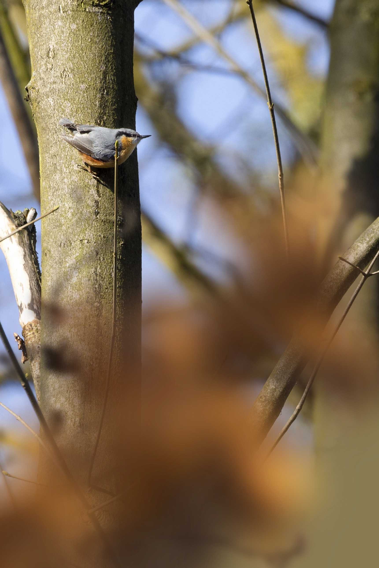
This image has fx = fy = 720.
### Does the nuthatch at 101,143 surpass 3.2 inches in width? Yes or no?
no

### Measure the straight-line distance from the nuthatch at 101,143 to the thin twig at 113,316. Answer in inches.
10.5

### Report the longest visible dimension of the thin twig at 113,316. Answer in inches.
18.9

